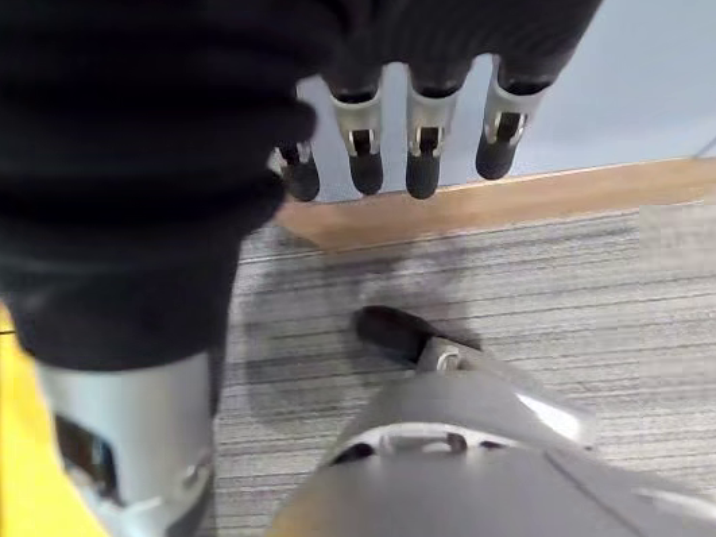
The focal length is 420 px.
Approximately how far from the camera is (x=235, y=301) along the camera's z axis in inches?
23.53

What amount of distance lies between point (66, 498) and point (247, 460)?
0.224 meters

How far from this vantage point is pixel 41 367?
0.074m

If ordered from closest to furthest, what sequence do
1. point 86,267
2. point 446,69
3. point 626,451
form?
point 86,267 < point 446,69 < point 626,451

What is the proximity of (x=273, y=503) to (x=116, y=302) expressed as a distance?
589 millimetres

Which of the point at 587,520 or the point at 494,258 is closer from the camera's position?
the point at 587,520

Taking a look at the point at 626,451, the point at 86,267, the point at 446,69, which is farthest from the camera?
the point at 626,451

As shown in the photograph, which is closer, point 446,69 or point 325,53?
point 325,53

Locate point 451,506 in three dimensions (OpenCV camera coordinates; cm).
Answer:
(2.5, 6.4, 11.3)

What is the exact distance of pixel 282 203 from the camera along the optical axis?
0.079m

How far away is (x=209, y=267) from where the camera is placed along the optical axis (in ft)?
0.246

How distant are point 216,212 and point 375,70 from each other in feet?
0.210

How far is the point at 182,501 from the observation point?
0.096m

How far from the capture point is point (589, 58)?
0.667 feet

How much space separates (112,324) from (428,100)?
10.2 centimetres

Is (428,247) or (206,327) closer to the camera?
(206,327)

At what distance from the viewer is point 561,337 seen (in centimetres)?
54.0

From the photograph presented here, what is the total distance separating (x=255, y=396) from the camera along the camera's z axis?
1.908 ft

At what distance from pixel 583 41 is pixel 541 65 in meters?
0.121

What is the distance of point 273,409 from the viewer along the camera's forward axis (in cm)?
57.7

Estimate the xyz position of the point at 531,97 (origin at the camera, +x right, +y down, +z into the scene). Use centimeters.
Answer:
(5.0, -4.9, 12.1)

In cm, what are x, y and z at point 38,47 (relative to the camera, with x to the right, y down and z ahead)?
(-3.9, -2.7, 5.2)

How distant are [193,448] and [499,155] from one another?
0.462 ft
